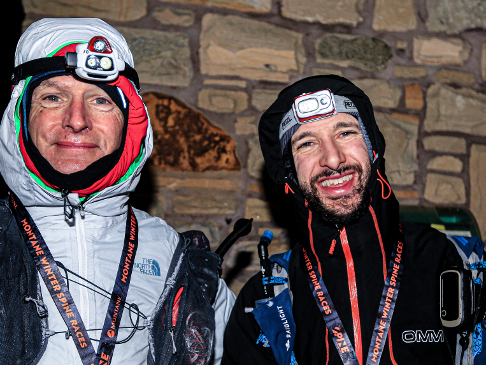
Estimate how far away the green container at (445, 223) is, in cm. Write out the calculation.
Edges: (399, 217), (477, 223)
Actual span ~ 13.6 cm
Span in pixels = sqrt((477 - 399)**2 + (223 - 217)**2) = 78 px
Focal length ~ 810 px
Depth = focal length * actual span / span in pixels = 810 * 13.6 / 78 = 141.2 cm
